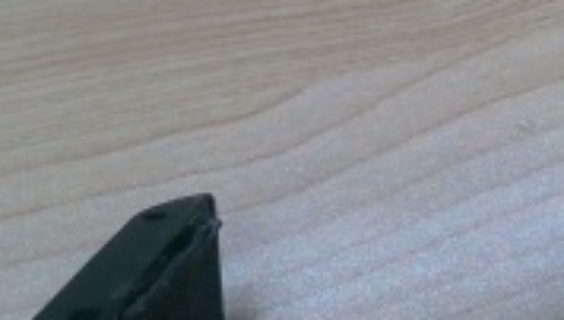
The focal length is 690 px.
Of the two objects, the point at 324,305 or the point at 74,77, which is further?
the point at 74,77

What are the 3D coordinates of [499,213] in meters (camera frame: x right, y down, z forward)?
(0.037, 0.009, 0.112)

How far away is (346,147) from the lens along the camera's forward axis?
123 mm

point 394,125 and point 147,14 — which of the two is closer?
point 394,125

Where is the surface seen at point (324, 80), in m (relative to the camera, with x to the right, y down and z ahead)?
(0.009, -0.015, 0.132)

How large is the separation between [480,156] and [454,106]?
0.039 ft

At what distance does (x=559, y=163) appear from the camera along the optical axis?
0.12 metres

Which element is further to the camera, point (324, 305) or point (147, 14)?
point (147, 14)

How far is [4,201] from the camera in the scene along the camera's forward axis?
12.5 cm

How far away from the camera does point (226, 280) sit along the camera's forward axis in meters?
0.11

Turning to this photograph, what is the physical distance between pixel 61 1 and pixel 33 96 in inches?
0.97

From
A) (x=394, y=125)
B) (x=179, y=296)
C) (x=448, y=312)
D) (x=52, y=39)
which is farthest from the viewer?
(x=52, y=39)

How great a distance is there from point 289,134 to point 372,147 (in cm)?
1.5

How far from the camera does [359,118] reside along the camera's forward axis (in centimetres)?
12.6

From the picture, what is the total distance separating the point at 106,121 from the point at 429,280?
0.07 m

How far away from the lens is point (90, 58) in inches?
5.54

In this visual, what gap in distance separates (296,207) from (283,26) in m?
0.04

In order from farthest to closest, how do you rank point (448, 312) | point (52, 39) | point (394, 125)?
point (52, 39) → point (394, 125) → point (448, 312)

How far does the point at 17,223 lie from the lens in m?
0.12

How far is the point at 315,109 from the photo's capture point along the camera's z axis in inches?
5.05

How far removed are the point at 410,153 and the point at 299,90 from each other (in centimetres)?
2.5

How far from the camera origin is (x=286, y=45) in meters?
0.14

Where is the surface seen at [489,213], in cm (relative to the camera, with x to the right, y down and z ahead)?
(3.5, 0.9, 11.2)
